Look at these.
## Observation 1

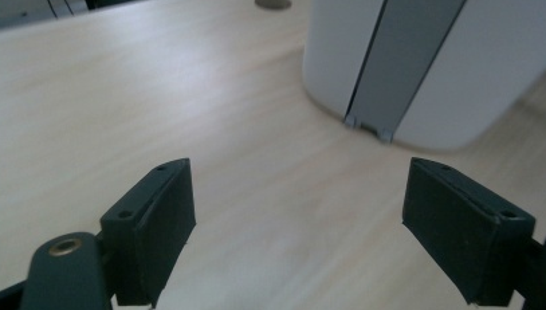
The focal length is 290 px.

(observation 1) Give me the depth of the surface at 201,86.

266 millimeters

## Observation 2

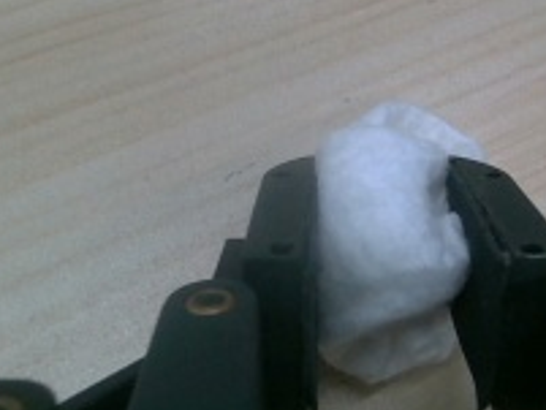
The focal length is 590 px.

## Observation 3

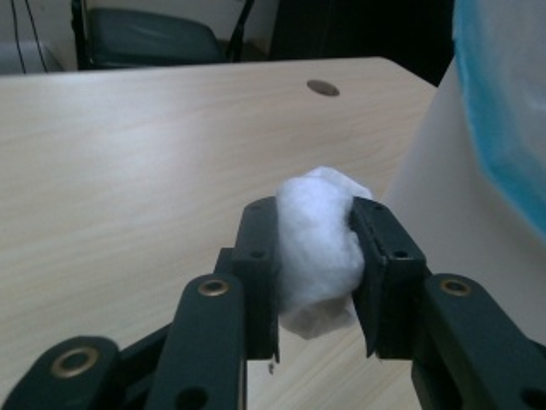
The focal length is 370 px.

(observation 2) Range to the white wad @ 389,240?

78 millimeters

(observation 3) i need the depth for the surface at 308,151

392 millimeters

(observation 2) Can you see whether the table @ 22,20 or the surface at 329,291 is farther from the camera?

the table @ 22,20

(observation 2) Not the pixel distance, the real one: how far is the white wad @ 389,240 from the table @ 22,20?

97 millimeters

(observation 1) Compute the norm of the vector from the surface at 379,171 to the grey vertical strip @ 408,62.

77 millimeters

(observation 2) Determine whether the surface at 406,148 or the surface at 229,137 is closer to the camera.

the surface at 406,148

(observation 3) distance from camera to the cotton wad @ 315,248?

89 millimeters

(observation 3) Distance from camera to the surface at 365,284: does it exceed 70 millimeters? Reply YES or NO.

YES

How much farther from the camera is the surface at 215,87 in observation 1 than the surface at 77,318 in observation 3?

60 millimeters

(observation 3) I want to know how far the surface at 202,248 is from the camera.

262 millimeters

